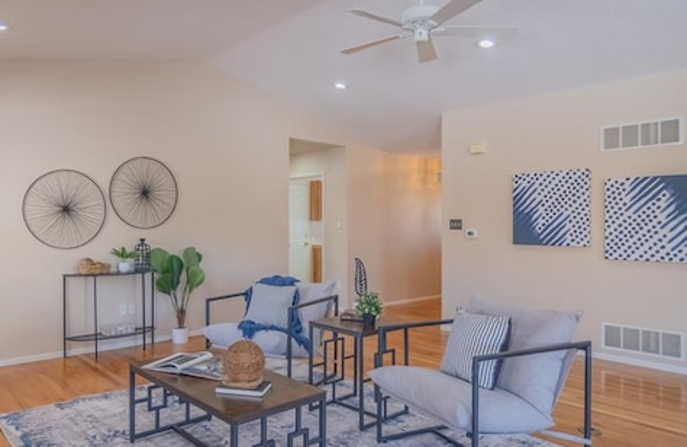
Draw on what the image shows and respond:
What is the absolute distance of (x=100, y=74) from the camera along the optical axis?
5042 mm

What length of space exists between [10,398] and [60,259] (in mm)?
1512

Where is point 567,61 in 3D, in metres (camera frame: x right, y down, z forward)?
(1.91, -1.39, 4.71)

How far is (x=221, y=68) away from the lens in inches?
234

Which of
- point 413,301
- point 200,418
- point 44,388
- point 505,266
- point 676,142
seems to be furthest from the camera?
point 413,301

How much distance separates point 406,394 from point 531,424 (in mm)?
593

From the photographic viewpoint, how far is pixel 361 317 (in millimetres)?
3548

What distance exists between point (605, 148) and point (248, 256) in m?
3.89

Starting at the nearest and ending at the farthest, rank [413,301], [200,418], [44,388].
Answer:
[200,418]
[44,388]
[413,301]

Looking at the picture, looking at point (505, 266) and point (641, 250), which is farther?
point (505, 266)

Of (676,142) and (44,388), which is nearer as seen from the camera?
(44,388)

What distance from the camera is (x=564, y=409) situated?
3740 millimetres

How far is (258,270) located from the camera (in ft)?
20.9

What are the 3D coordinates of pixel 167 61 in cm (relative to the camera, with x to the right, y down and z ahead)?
(-190, -175, 550)

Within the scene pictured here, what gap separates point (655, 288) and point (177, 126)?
487 centimetres

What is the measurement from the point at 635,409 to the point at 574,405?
1.25ft

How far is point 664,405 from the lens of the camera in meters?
3.88

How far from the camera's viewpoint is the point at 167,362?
2.93 metres

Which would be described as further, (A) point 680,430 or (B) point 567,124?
(B) point 567,124

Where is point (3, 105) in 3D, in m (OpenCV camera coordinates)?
(-3.06, -1.06, 4.45)

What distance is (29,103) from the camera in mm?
4593

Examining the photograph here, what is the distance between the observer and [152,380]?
9.16 feet

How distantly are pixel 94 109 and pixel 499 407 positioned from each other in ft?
14.8
